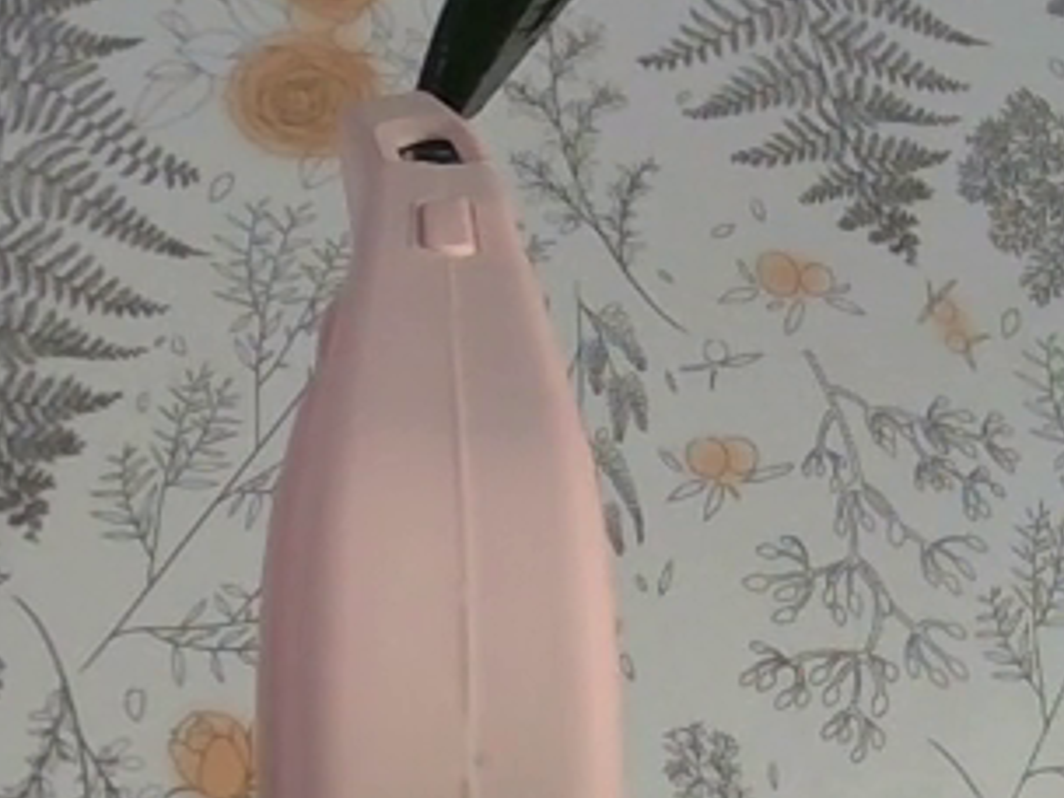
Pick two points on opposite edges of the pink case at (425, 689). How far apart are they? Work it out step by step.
Actual span: about 1.4 cm
Endpoints: (260, 689), (617, 689)
Span in pixels = 617 - 260 = 357 px
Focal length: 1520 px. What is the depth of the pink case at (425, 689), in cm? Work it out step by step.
Depth = focal length * actual span / span in pixels = 1520 * 1.4 / 357 = 6.0 cm
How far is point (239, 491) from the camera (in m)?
0.343
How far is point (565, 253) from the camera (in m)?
0.381
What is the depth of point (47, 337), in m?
0.354
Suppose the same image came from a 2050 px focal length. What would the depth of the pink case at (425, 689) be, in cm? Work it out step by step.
Depth = focal length * actual span / span in pixels = 2050 * 1.4 / 357 = 8.0 cm
